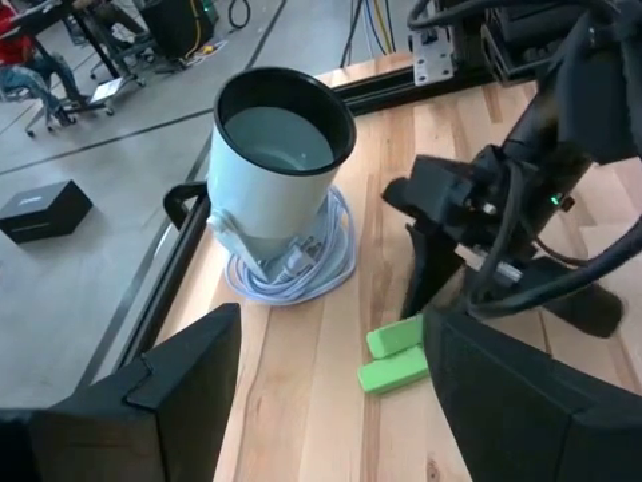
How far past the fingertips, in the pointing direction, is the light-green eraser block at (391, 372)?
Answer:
6.9 in more.
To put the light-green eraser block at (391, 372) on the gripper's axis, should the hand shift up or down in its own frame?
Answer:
It's down.
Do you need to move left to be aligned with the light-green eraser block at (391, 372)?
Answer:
no
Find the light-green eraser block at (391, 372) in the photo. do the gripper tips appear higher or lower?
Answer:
In the photo, the gripper tips appear higher than the light-green eraser block at (391, 372).
